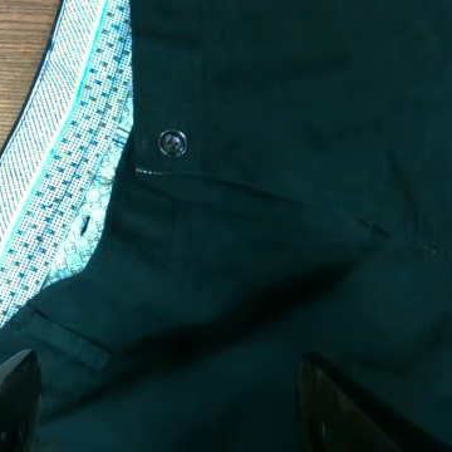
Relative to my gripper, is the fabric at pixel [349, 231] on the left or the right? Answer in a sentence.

Horizontally, the fabric at pixel [349, 231] is offset from the gripper to the right.

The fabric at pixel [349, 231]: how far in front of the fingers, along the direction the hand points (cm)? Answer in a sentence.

The fingertips would come level with the fabric at pixel [349, 231] after a forward move of 14.4 centimeters.

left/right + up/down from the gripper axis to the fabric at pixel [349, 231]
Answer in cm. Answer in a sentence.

To center the fabric at pixel [349, 231] on the tool axis, the gripper moves 10.5 centimeters to the right and 3.6 centimeters down.

